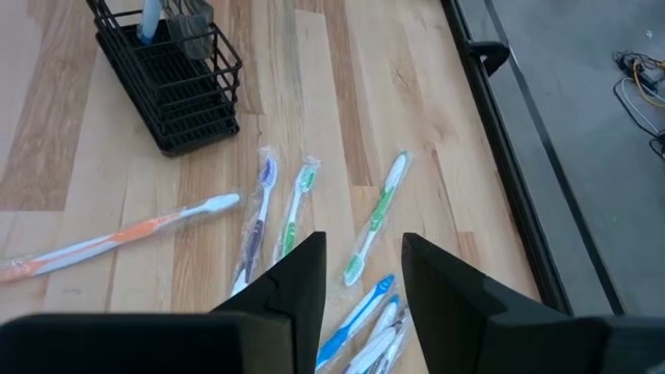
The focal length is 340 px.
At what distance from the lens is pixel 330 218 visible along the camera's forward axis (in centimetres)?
35.5

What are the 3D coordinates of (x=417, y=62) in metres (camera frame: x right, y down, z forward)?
(0.127, -0.187, 0.504)

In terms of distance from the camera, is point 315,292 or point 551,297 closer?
point 315,292

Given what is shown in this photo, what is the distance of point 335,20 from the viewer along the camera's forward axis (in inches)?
19.14

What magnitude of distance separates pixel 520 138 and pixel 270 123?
76.21 inches

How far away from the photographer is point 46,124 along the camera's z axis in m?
0.303

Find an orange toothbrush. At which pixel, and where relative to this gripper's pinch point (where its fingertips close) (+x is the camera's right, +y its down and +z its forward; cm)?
[114, 241], offset (-19.2, 2.6, 16.9)

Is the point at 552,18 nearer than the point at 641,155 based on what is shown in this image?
No

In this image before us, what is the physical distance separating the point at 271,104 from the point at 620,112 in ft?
9.681

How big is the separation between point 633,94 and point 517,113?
1.323 meters

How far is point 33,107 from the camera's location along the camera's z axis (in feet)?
1.004

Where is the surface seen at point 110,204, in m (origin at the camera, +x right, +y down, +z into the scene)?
(-0.195, 0.015, 0.294)

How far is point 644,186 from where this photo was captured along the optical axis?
209.9cm

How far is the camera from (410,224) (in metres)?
0.384

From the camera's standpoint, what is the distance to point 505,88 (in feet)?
6.802

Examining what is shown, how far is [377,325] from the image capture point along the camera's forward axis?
1.047 ft

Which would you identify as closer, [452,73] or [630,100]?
[452,73]

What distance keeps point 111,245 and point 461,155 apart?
1.347ft
